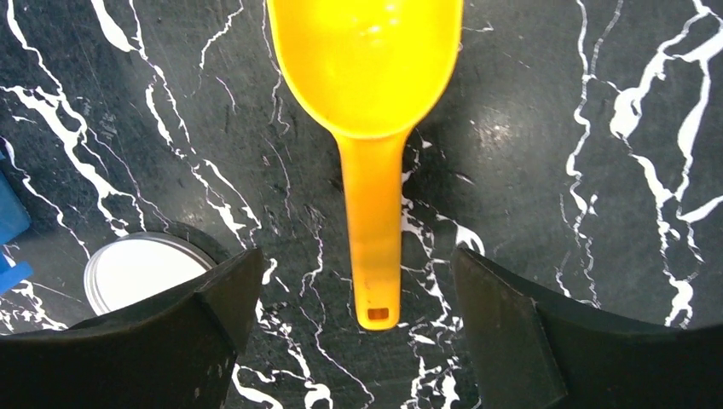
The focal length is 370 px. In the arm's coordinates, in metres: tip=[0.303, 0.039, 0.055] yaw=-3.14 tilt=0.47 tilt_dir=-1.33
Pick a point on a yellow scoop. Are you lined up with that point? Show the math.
Yellow scoop: pixel (367, 50)
Where the gripper would land: (359, 246)
Offset right in the image: about 0.003 m
Offset up in the image: about 0.076 m
Image right, in the arm's axes = (cos(yaw), sin(yaw)) = (cos(-3.14), sin(-3.14)) = (-1.000, -0.002)
Image up, in the arm's axes = (-sin(yaw), cos(yaw)) = (0.002, -1.000)
Move = offset right * image right + offset up * image up = 0.003 * (-1.000, -0.002) + 0.076 * (0.002, -1.000) = (-0.003, -0.076) m
New position = tip + move = (0.303, 0.039) + (-0.003, -0.076) = (0.300, -0.037) m
Distance to move = sqrt((-0.003)^2 + (-0.076)^2) = 0.076 m
Lined up (within 0.02 m)? 0.076 >= 0.02, so no
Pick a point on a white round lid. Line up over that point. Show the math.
White round lid: pixel (136, 267)
Where the gripper would land: (359, 246)
Offset right in the image: about -0.130 m
Offset up in the image: about -0.038 m
Image right, in the arm's axes = (cos(yaw), sin(yaw)) = (cos(-3.14), sin(-3.14)) = (-1.000, -0.002)
Image up, in the arm's axes = (-sin(yaw), cos(yaw)) = (0.002, -1.000)
Move = offset right * image right + offset up * image up = -0.130 * (-1.000, -0.002) + (-0.038) * (0.002, -1.000) = (0.130, 0.038) m
New position = tip + move = (0.303, 0.039) + (0.130, 0.038) = (0.433, 0.077) m
Distance to move = sqrt(0.130^2 + 0.038^2) = 0.135 m
Lined up before the move (within 0.02 m)? 0.135 >= 0.02, so no
